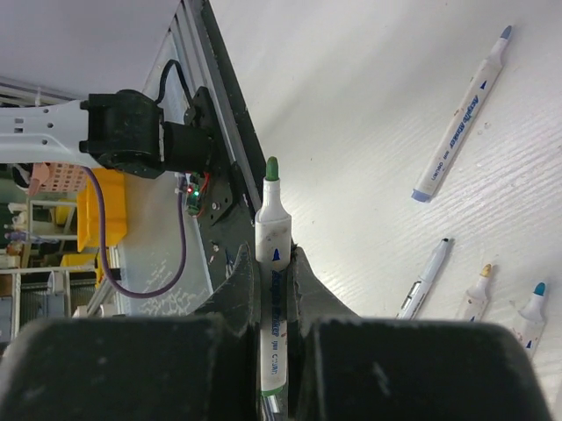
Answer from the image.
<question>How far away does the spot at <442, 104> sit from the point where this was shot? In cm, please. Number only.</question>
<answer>22.7</answer>
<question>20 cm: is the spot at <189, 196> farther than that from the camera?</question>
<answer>yes</answer>
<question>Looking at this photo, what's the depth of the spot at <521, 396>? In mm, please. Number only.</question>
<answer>30</answer>
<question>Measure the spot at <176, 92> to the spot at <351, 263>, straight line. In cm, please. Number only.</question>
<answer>45.2</answer>
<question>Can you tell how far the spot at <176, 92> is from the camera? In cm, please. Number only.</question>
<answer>57.9</answer>
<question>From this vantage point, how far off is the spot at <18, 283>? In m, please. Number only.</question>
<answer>2.957</answer>
